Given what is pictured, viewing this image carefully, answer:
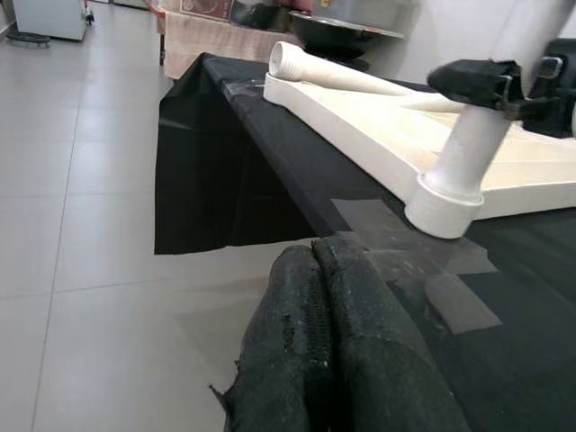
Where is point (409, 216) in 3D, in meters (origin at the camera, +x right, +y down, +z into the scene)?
(0.102, -0.002, 0.321)

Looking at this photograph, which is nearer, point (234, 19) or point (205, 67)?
point (205, 67)

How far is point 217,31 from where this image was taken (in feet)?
4.54

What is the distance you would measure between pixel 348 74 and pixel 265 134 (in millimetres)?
188

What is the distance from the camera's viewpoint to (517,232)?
34.0cm

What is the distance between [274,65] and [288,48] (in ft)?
0.11

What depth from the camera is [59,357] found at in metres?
0.87

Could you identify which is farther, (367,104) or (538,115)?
(367,104)

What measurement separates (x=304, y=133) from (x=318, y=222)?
0.19 metres

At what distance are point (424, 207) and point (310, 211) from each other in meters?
0.10

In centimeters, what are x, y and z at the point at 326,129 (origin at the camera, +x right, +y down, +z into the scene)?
(4.2, -11.1, 45.5)

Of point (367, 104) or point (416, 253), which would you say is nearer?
point (416, 253)

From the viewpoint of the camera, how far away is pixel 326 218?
30.9 cm

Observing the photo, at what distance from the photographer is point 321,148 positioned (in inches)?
17.09

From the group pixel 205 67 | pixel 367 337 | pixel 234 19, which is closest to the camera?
pixel 367 337

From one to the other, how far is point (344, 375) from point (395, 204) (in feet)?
0.99

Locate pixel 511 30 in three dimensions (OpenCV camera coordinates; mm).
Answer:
(134, -115, 223)

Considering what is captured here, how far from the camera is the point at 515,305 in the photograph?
25.2cm

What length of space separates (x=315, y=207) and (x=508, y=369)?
0.18m

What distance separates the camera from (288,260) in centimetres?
8.3

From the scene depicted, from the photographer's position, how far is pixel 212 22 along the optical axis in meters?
1.36

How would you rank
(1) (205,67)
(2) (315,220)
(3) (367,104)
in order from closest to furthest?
1. (2) (315,220)
2. (3) (367,104)
3. (1) (205,67)

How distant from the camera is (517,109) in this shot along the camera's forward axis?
22.7 centimetres
